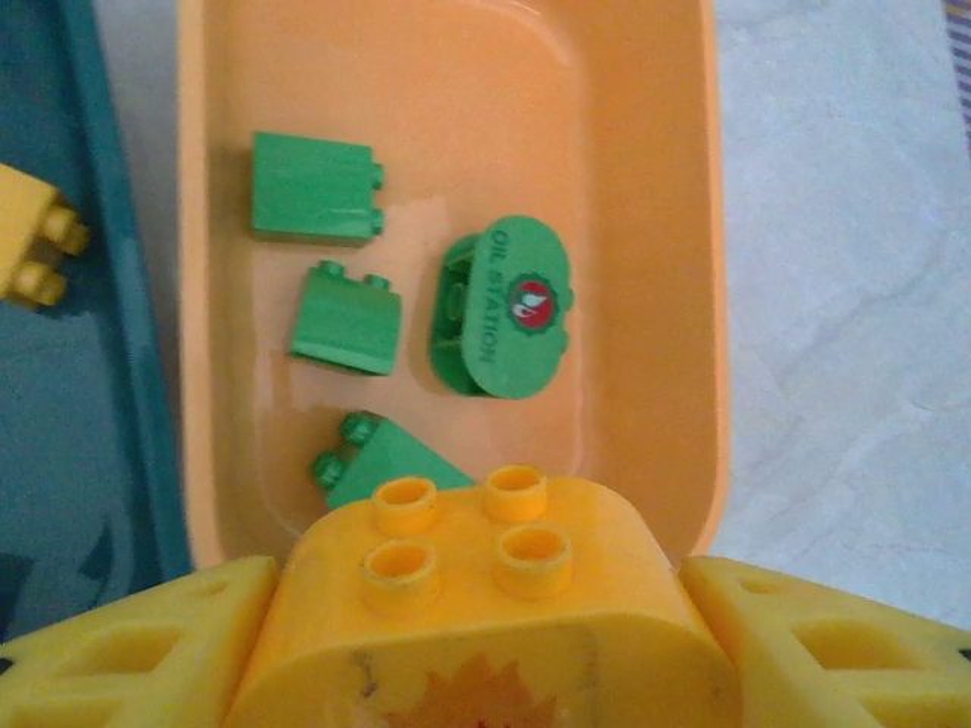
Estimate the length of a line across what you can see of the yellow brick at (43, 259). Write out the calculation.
Actual size: about 3.4 cm
Edges: (43, 181), (43, 305)
Apparent size = 305 - 181 = 124 px
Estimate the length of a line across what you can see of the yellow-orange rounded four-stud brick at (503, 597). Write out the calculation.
Actual size: about 5.3 cm
Edges: (273, 597), (689, 597)
Apparent size = 689 - 273 = 416 px
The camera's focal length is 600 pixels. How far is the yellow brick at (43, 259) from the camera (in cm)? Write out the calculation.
Depth = focal length * actual size / apparent size = 600 * 3.4 / 124 = 16.5 cm
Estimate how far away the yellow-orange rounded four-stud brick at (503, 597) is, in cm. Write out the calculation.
Depth = focal length * actual size / apparent size = 600 * 5.3 / 416 = 7.6 cm
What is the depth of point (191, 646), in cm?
6.5
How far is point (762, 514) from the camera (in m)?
0.296
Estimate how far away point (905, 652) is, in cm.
6.5
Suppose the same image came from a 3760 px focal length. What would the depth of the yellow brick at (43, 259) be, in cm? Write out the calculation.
Depth = focal length * actual size / apparent size = 3760 * 3.4 / 124 = 103.1 cm
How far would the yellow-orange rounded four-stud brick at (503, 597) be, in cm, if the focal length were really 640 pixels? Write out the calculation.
Depth = focal length * actual size / apparent size = 640 * 5.3 / 416 = 8.2 cm
